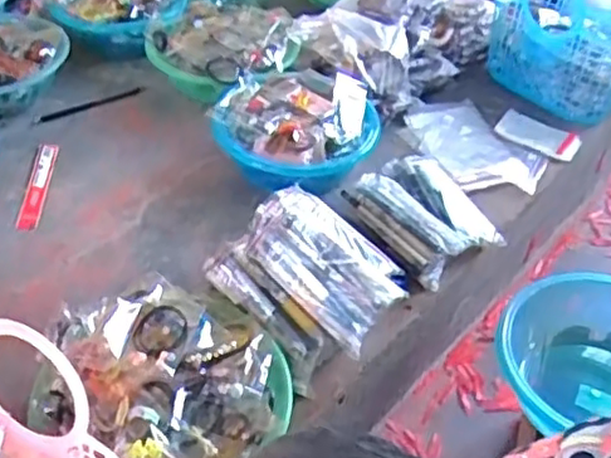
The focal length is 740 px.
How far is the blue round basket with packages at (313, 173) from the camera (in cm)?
104.0
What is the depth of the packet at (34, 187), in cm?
101.3
